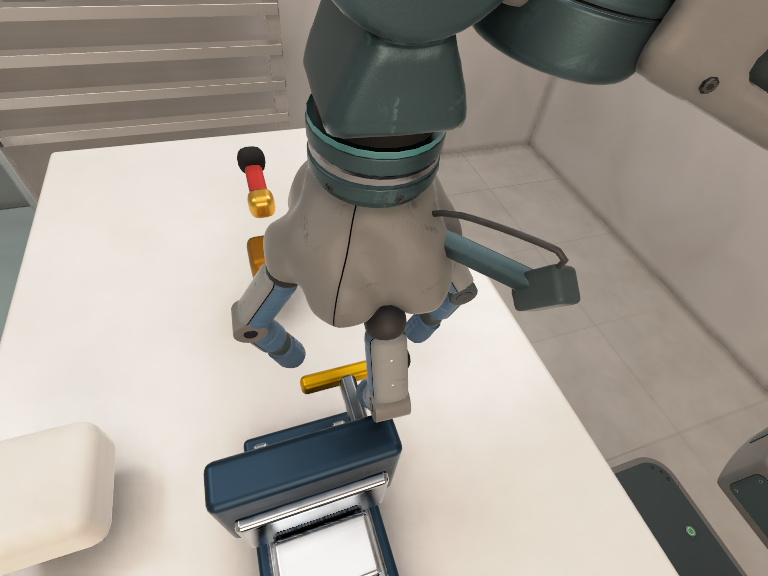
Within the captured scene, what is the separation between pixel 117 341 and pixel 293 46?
1626mm

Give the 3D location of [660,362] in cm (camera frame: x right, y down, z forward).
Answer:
(104.0, 28.0, 157.5)

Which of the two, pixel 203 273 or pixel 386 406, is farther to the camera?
pixel 203 273

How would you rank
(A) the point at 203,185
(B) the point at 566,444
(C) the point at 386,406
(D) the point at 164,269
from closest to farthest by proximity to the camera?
(C) the point at 386,406 < (B) the point at 566,444 < (D) the point at 164,269 < (A) the point at 203,185

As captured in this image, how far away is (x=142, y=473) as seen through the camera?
1.227 ft

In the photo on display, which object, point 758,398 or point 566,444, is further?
point 758,398

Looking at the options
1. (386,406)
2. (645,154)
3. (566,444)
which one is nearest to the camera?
(386,406)

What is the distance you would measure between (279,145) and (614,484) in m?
0.673

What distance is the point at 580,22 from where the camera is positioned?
133 mm

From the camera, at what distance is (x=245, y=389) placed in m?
0.433

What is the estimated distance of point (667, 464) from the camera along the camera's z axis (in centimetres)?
132.6

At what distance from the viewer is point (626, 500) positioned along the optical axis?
393 millimetres

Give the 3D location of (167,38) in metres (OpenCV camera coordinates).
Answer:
(-0.799, -0.921, 1.546)

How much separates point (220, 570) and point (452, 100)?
37.9 centimetres

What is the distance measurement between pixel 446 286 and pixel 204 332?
35.3 cm

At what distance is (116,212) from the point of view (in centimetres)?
58.5

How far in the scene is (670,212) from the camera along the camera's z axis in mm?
1748

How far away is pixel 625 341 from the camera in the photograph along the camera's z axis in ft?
5.331

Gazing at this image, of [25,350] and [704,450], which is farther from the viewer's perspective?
[704,450]

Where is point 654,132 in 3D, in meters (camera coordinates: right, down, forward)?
(1.127, -0.648, 1.745)

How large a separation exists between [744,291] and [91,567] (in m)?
1.978

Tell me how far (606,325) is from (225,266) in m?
1.581

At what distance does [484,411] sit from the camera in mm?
438
